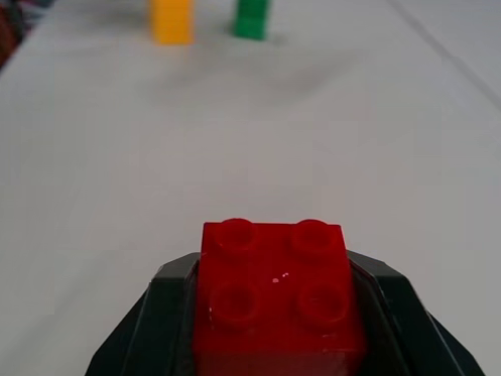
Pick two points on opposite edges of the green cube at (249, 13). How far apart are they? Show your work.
Real size ~ 2.8 cm
Opposite edges: (235, 12), (267, 16)
Apparent size = sqrt((267 - 235)**2 + (16 - 12)**2) = 32 px
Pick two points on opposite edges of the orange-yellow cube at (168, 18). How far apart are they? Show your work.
Real size ~ 3.3 cm
Opposite edges: (150, 18), (193, 18)
Apparent size = 193 - 150 = 43 px
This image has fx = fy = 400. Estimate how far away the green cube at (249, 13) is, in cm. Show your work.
Depth = focal length * real size / apparent size = 400 * 2.8 / 32 = 35.0 cm
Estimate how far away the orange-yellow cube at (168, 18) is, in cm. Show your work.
Depth = focal length * real size / apparent size = 400 * 3.3 / 43 = 30.7 cm
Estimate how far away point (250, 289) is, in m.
0.074
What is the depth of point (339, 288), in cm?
7.3
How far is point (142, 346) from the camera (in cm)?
6.1
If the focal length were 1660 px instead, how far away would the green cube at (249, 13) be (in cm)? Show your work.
Depth = focal length * real size / apparent size = 1660 * 2.8 / 32 = 145.2 cm
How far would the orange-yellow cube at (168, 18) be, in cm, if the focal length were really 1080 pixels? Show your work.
Depth = focal length * real size / apparent size = 1080 * 3.3 / 43 = 82.9 cm
